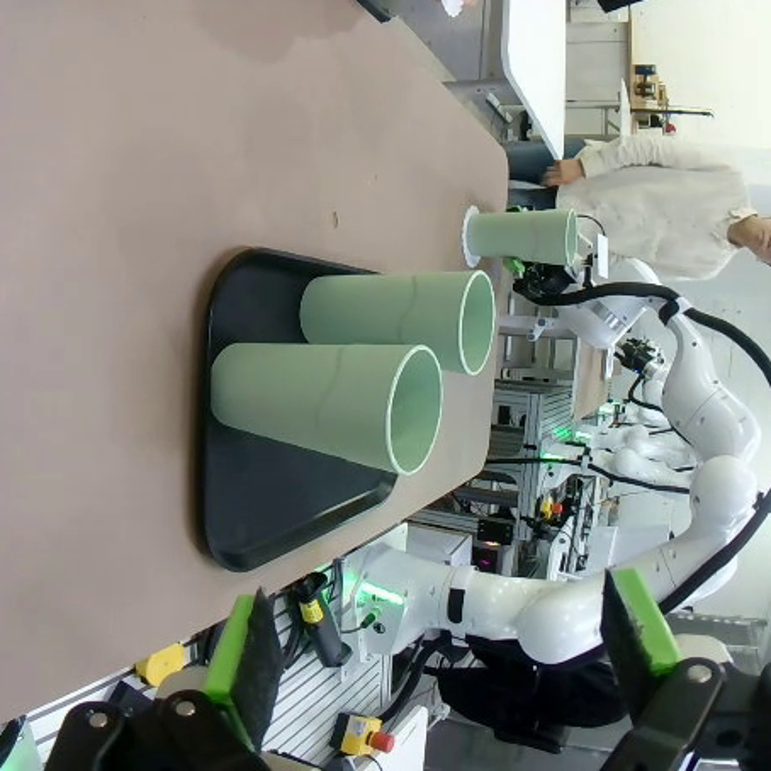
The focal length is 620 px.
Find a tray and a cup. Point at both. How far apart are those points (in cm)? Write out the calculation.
Tray: at (269, 495), depth ~ 52.3 cm
Cup: at (360, 405), depth ~ 37.3 cm
Gap in the image plane ~ 13.6 cm
Depth gap = 52.3 - 37.3 = 15.0 cm
Total distance = sqrt(gap in the image plane**2 + depth gap**2) = sqrt(13.6**2 + 15.0**2) = 20.2 cm
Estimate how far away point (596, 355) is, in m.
2.533
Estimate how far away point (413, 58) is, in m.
0.693
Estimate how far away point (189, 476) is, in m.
0.427
